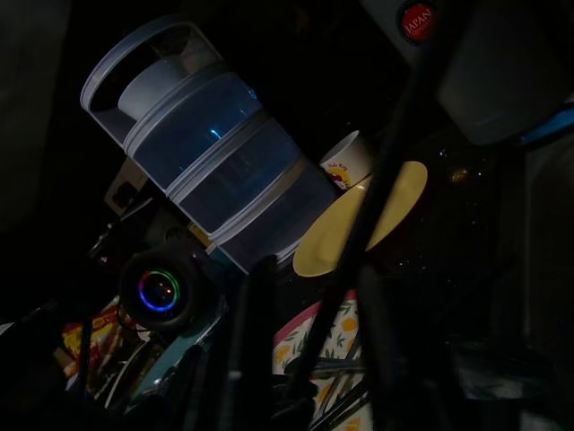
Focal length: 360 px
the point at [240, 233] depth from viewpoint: 582 millimeters
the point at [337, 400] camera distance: 270 millimeters
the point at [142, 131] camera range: 558 millimeters
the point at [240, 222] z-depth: 579 millimeters
